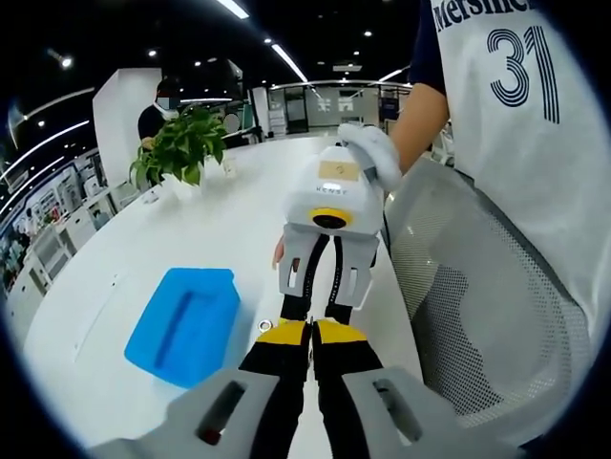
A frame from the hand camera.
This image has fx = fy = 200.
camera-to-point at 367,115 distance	5.36 m.
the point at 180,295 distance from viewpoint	0.27 m.
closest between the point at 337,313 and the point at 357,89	The point at 337,313.
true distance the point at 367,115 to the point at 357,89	0.90 m.
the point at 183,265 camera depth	0.34 m.
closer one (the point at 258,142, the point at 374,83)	The point at 258,142.
